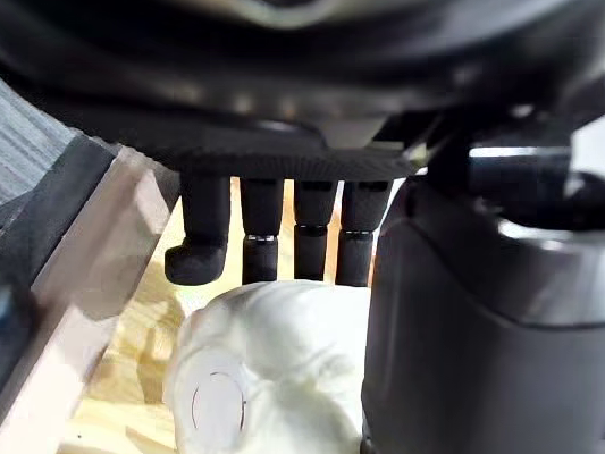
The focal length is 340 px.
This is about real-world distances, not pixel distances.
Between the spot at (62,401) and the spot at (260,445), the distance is 5.7 cm.
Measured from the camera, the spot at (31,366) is 8.4 cm away.
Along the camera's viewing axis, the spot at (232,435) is 8.9 cm out.
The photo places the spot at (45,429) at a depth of 8.7 cm.
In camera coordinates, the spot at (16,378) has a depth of 8.2 cm.
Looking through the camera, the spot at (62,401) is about 9.1 cm away.
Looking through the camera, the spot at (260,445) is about 8.6 cm away.
